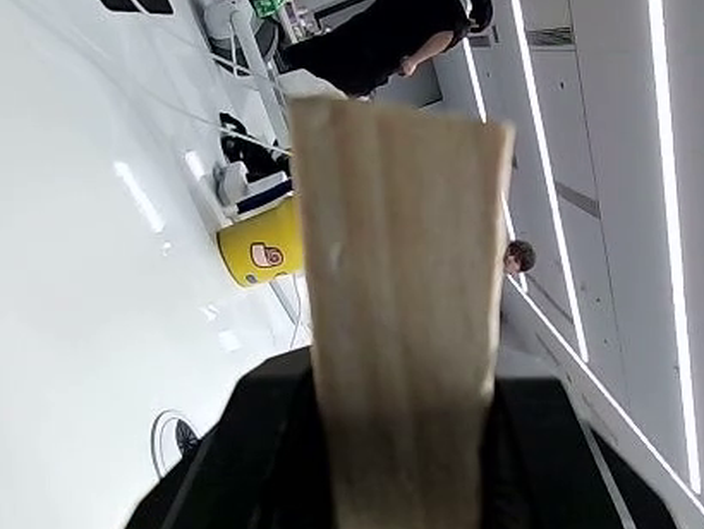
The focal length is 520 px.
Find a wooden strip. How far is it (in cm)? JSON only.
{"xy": [397, 184], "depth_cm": 6.3}
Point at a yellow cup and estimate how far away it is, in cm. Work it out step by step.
Position in the image: (260, 248)
Edges: (254, 214), (274, 275)
Size in the image = √((274 − 254)² + (275 − 214)²) = 64 px
Physical size ≈ 6.5 cm
Distance from the camera = focal length × physical size / size in the image = 520 × 6.5 / 64 = 52.8 cm
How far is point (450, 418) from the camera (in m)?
0.071
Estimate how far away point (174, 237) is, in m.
0.433
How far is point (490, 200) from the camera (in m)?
0.063
